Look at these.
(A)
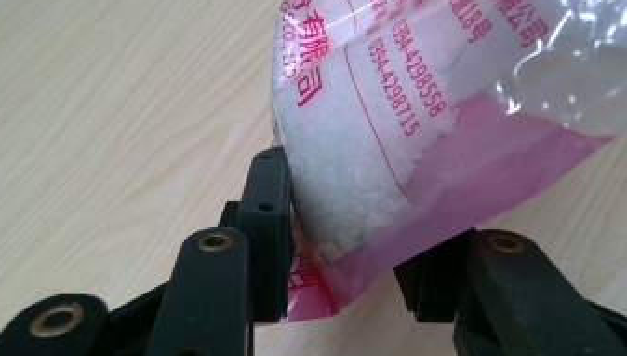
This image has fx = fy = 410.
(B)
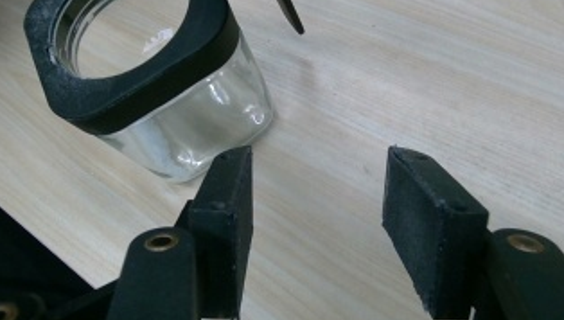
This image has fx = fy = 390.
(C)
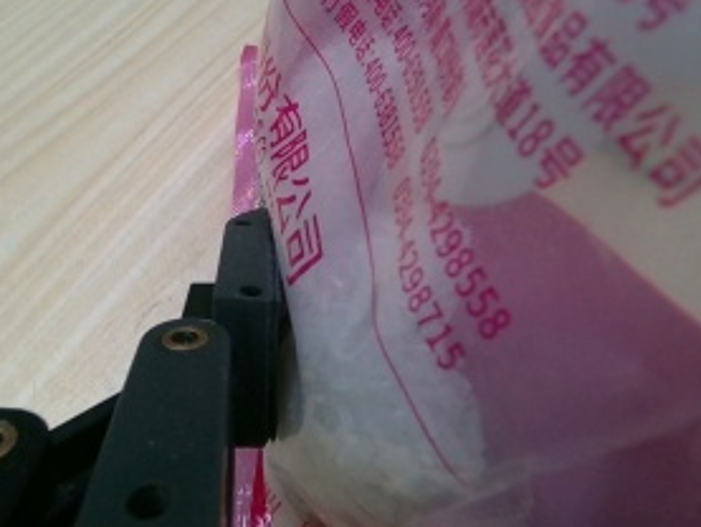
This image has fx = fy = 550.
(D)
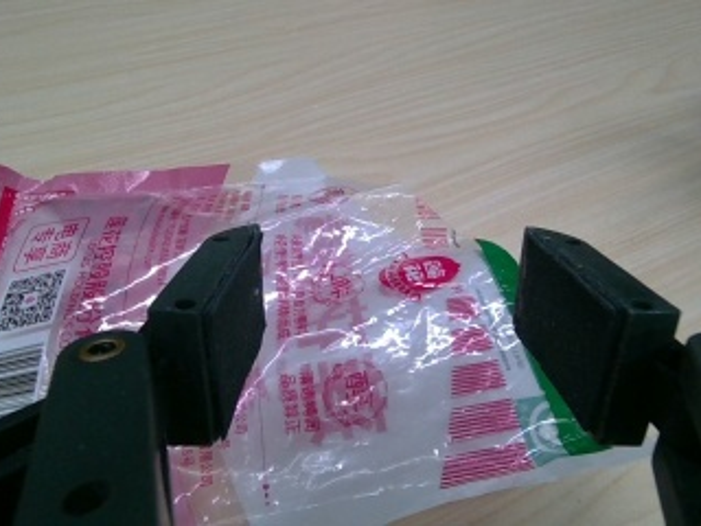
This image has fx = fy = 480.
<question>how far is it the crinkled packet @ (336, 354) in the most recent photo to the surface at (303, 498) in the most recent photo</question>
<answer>4.4 cm</answer>
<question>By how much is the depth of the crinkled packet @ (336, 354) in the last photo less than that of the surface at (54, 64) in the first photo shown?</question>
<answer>13.9 cm</answer>
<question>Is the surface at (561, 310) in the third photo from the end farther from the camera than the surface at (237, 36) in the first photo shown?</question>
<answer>no</answer>
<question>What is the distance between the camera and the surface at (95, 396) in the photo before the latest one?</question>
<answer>12.3 cm</answer>
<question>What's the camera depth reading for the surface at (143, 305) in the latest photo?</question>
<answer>16.2 cm</answer>
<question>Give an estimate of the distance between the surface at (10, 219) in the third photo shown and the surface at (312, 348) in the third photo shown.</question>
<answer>11.9 cm</answer>
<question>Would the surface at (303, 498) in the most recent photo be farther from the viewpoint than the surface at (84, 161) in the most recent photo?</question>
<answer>no</answer>
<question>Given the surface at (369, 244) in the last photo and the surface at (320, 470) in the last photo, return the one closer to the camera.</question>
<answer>the surface at (320, 470) in the last photo</answer>
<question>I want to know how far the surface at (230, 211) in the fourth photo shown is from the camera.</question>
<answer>18.9 cm</answer>
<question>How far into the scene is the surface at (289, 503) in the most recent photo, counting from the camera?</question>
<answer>13.1 cm</answer>
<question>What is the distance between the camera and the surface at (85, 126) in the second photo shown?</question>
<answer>13.7 cm</answer>
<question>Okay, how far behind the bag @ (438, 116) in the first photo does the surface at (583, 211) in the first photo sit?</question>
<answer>8.4 cm</answer>
